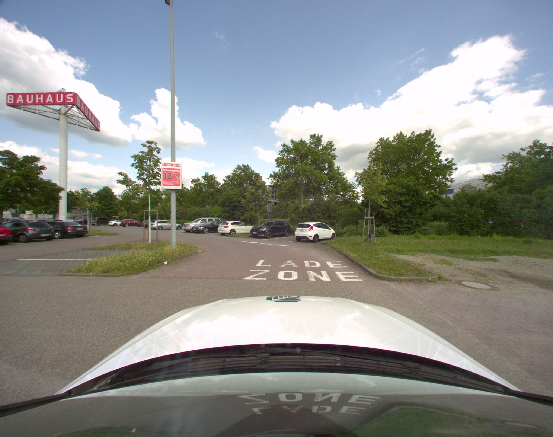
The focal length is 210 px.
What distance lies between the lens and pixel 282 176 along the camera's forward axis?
113ft

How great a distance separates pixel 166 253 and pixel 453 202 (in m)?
20.9

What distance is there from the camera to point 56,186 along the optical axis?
19451 millimetres

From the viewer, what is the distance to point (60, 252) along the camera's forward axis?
9.82 m

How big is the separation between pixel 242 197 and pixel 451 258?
3009 cm

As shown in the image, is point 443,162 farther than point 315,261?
Yes

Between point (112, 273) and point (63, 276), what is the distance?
131cm

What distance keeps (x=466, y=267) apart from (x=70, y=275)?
11580mm

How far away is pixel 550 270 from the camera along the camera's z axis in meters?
6.14

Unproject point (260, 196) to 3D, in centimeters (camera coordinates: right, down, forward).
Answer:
(-202, -205, 2082)

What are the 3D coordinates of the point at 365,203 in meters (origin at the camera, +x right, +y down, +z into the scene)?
(8.78, -1.38, 21.37)

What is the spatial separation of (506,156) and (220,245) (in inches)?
1825

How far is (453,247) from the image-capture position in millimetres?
9721

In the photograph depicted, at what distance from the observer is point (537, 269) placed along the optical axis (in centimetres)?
629

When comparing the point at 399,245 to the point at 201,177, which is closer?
the point at 399,245

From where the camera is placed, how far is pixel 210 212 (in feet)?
133

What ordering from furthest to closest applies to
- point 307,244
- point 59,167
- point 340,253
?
point 59,167, point 307,244, point 340,253

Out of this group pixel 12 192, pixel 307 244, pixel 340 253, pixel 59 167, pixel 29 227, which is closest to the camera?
pixel 340 253

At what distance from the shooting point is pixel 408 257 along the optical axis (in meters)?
6.96

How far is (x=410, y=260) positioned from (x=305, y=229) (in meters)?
8.08

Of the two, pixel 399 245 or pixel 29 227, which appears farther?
pixel 29 227

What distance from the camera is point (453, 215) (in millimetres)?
17597

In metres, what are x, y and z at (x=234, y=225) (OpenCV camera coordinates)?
(-4.61, 0.83, 20.99)
